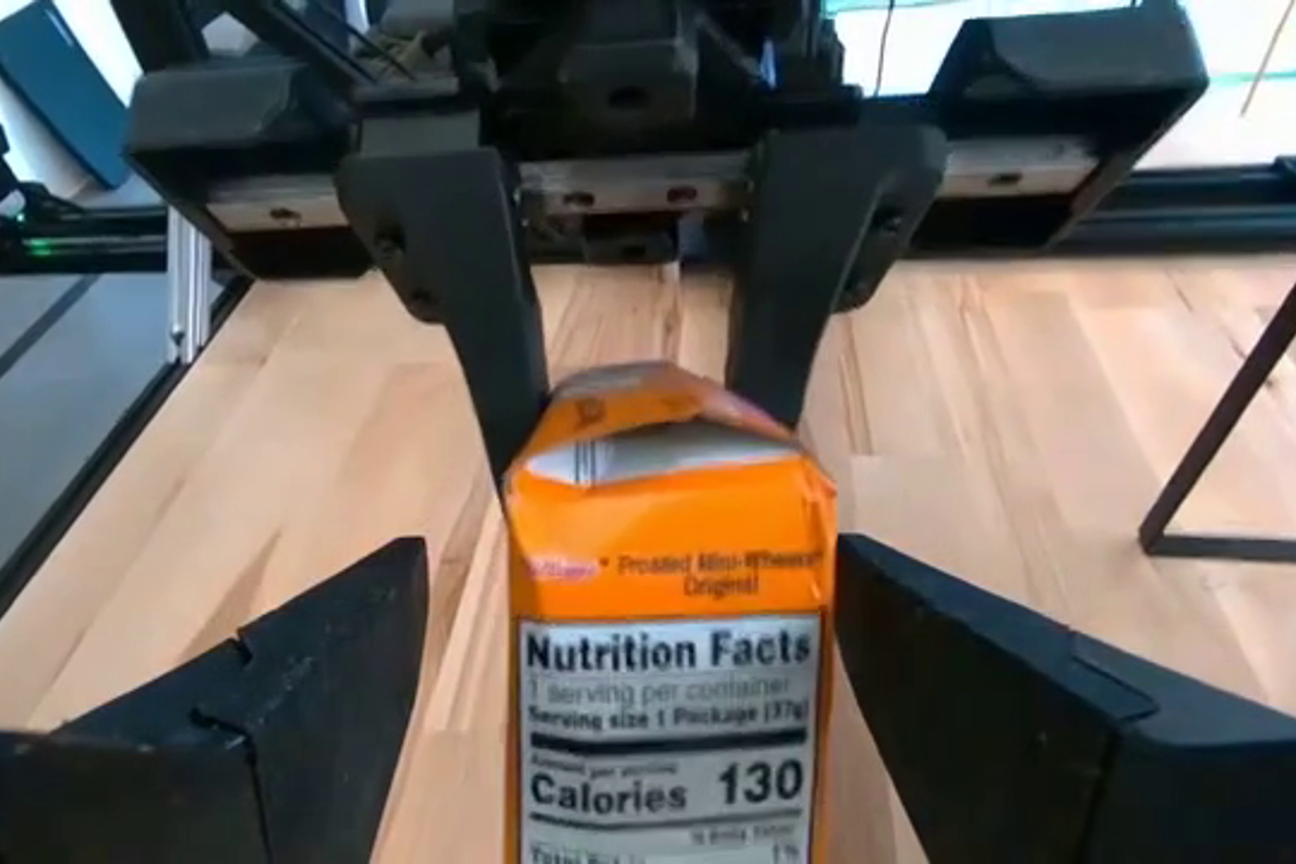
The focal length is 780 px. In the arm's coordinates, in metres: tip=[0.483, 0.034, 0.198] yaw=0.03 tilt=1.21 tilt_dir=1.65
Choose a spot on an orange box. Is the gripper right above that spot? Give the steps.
Orange box: at (670, 495)
Where the gripper would land: (637, 566)
Error right in the picture ≈ 0.004 m
Error up in the picture ≈ -0.007 m, after correcting for the viewing angle (in raw pixels, the point is above the landing spot)
Picture right, in the arm's axes = (cos(yaw), sin(yaw)) = (cos(0.03), sin(0.03)) = (1.000, 0.030)
Picture up, in the arm's axes = (-sin(yaw), cos(yaw)) = (-0.030, 1.000)
Move = error right · picture right + error up · picture up = 0.004 · (1.000, 0.030) + (-0.007) · (-0.030, 1.000) = (0.004, -0.007) m
Target = tip + move = (0.483, 0.034) + (0.004, -0.007) = (0.487, 0.027) m
Distance to move = √(0.004² + (-0.007)²) = 0.008 m
Lined up (within 0.02 m)? 0.008 < 0.02, so yes
